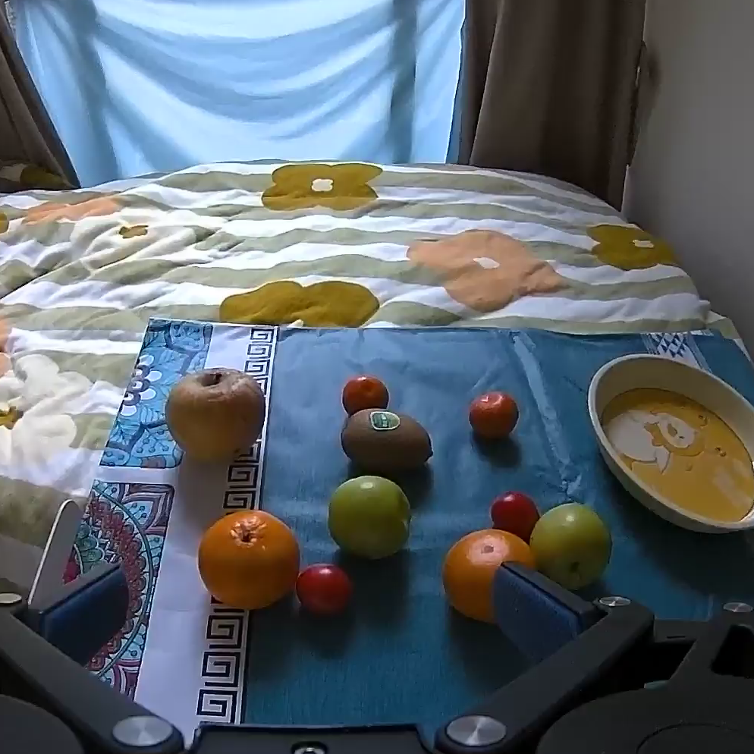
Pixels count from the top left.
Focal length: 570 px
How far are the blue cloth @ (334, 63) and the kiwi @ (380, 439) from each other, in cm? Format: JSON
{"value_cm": 148}
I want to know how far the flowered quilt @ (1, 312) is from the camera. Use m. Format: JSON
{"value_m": 0.95}
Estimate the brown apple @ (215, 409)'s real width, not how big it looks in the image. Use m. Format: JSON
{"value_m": 0.07}
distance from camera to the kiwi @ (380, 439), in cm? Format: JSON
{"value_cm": 40}
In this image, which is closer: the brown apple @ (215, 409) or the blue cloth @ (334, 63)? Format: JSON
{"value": "brown apple"}
